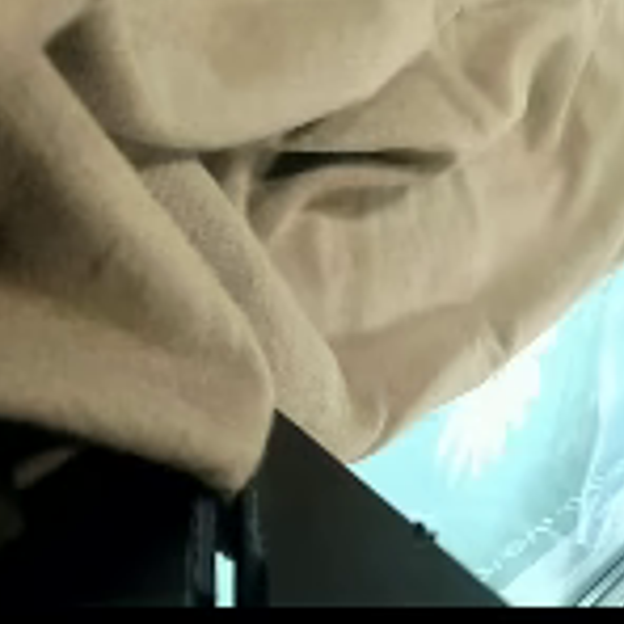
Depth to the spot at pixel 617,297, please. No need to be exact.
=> 0.52 m
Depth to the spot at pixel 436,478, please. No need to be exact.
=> 0.39 m
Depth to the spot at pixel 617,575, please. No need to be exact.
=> 0.63 m
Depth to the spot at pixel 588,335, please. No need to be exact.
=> 0.50 m
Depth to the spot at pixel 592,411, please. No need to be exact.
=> 0.53 m
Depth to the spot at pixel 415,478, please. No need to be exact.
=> 0.38 m
